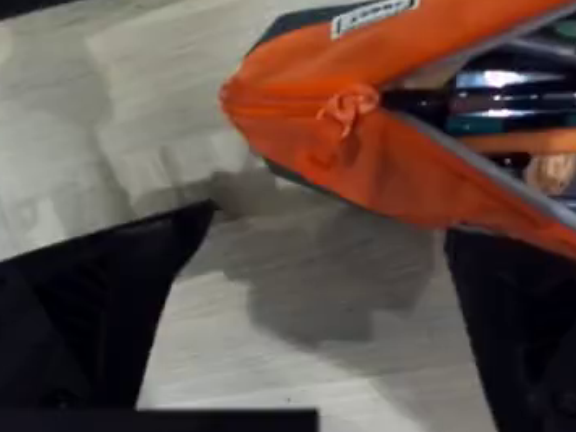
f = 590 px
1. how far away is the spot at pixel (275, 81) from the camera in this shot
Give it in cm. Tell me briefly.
Its depth is about 20.9 centimetres.
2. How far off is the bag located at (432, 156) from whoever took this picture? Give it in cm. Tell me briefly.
It's 18.6 centimetres away.
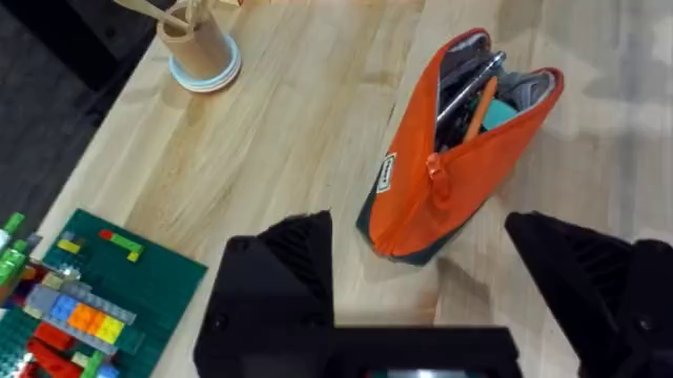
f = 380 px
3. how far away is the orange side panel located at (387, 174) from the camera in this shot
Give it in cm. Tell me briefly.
Its depth is about 34.8 centimetres.
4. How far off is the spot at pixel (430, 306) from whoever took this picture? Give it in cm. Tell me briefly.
It's 34.6 centimetres away.
